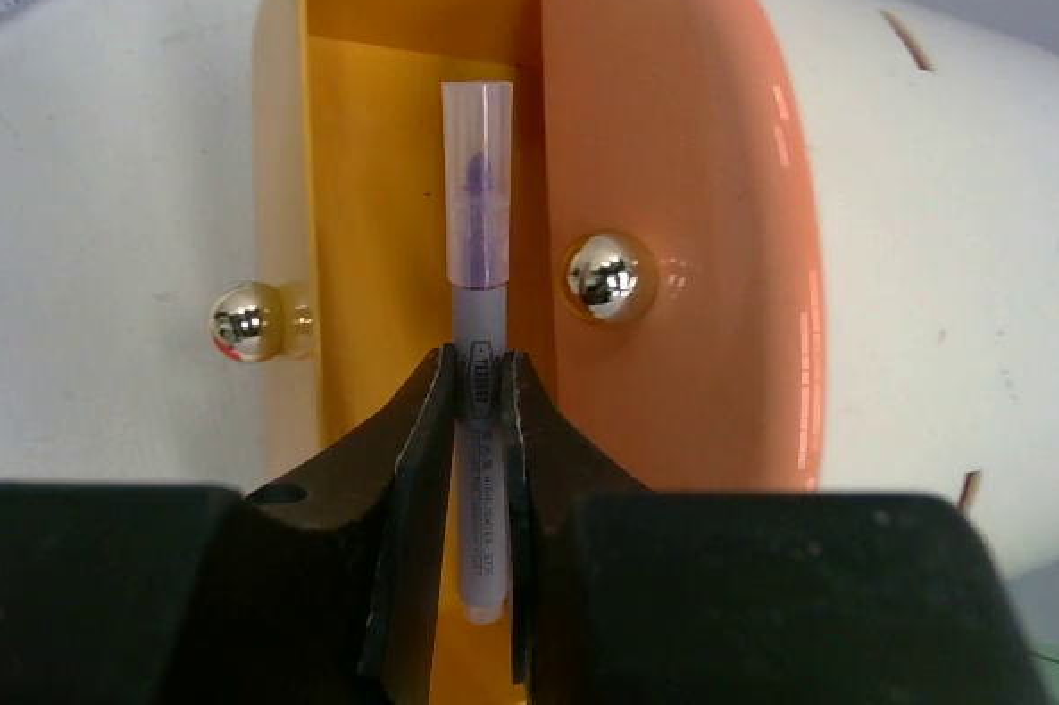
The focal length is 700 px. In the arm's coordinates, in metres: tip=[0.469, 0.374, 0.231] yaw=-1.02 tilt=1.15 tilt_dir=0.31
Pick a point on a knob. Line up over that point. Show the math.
Knob: at (609, 268)
Going straight down, the gripper lands at: (479, 364)
Error right in the image ≈ 0.027 m
Error up in the image ≈ 0.022 m
Image right, in the arm's axes = (cos(yaw), sin(yaw)) = (cos(-1.02), sin(-1.02)) = (0.523, -0.852)
Image up, in the arm's axes = (-sin(yaw), cos(yaw)) = (0.852, 0.523)
Move = error right × image right + error up × image up = 0.027 × (0.523, -0.852) + 0.022 × (0.852, 0.523) = (0.033, -0.011) m
Goal = tip + move = (0.469, 0.374) + (0.033, -0.011) = (0.502, 0.363) m
Distance to move = √(0.033² + (-0.011)²) = 0.035 m
Lined up before moving (within 0.02 m)? 0.035 ≥ 0.02, so no
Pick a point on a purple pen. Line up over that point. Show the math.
Purple pen: at (479, 107)
Going straight down, the gripper lands at: (479, 364)
Error right in the image ≈ -0.015 m
Error up in the image ≈ 0.044 m
Image right, in the arm's axes = (cos(yaw), sin(yaw)) = (cos(-1.02), sin(-1.02)) = (0.523, -0.852)
Image up, in the arm's axes = (-sin(yaw), cos(yaw)) = (0.852, 0.523)
Move = error right × image right + error up × image up = -0.015 × (0.523, -0.852) + 0.044 × (0.852, 0.523) = (0.030, 0.036) m
Goal = tip + move = (0.469, 0.374) + (0.030, 0.036) = (0.499, 0.410) m
Distance to move = √(0.030² + 0.036²) = 0.047 m
Lined up before moving (within 0.02 m)? 0.047 ≥ 0.02, so no
